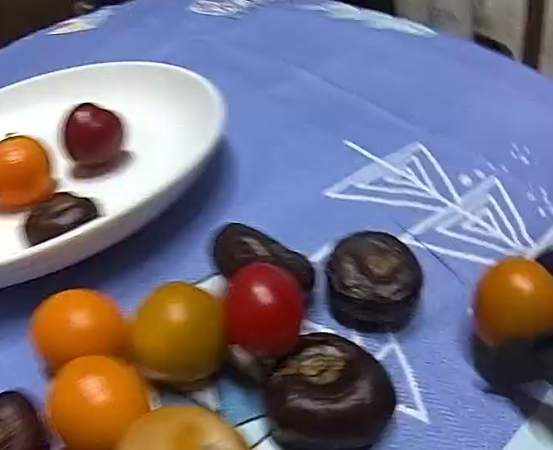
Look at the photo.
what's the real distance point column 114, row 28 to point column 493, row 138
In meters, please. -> 0.469 m
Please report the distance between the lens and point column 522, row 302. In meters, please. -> 0.164 m
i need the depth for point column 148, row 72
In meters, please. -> 0.360 m
